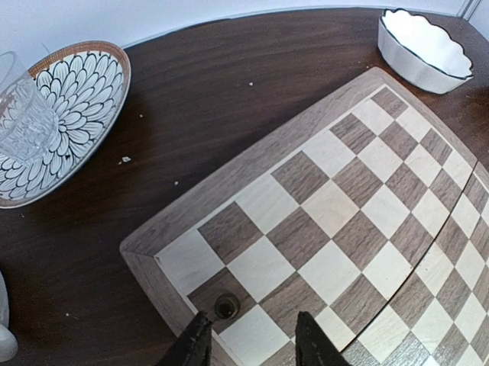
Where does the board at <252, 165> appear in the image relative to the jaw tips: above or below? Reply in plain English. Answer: The board at <252, 165> appears above the jaw tips in the image.
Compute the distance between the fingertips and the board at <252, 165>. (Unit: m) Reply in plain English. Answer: Something like 0.110 metres.
